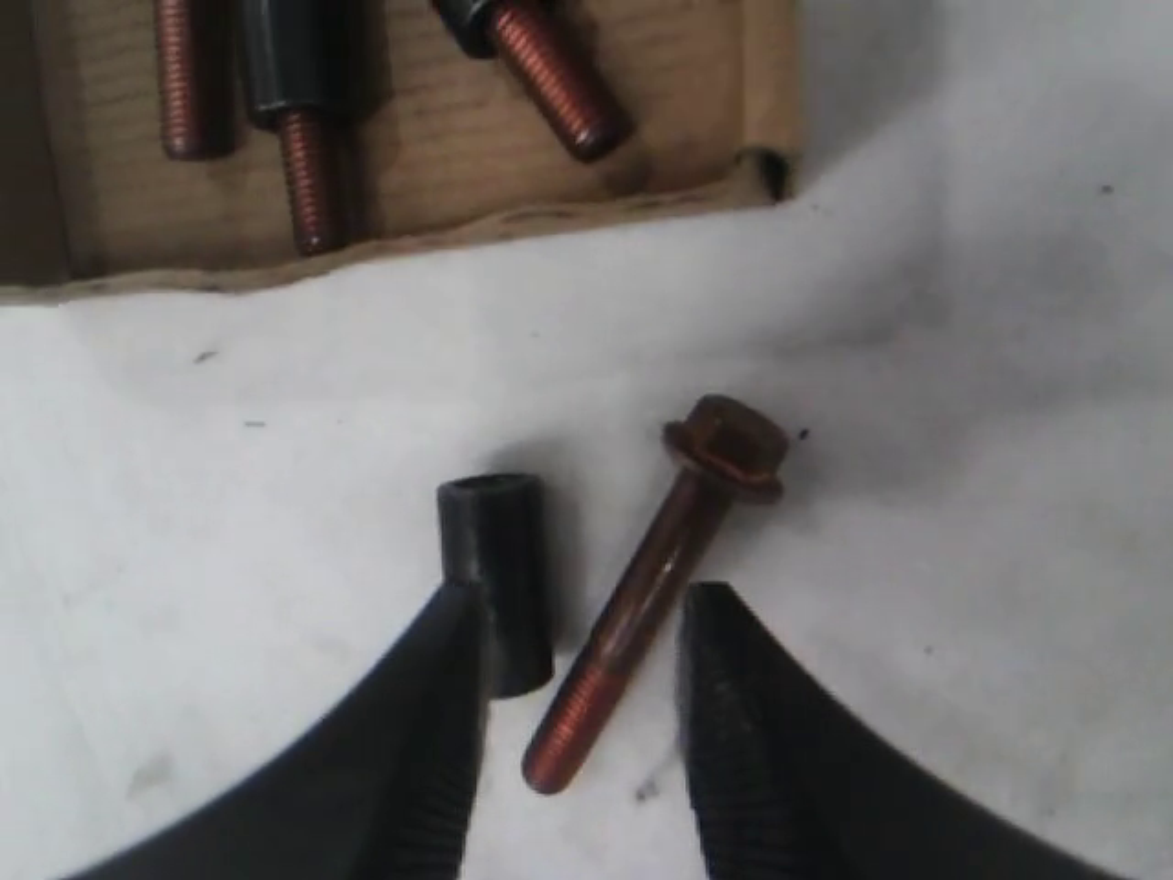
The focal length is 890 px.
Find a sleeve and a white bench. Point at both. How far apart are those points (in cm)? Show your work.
Sleeve: at (499, 576), depth ≈ 14.8 cm
White bench: at (953, 607), depth ≈ 13.9 cm
Offset across the image ≈ 7.1 cm
Depth offset = 14.8 − 13.9 = 0.9 cm
Distance = √(offset across the image² + depth offset²) = √(7.1² + 0.9²) = 7.2 cm
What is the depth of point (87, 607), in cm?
19.2
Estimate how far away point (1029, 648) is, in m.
0.136
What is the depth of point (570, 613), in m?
0.159
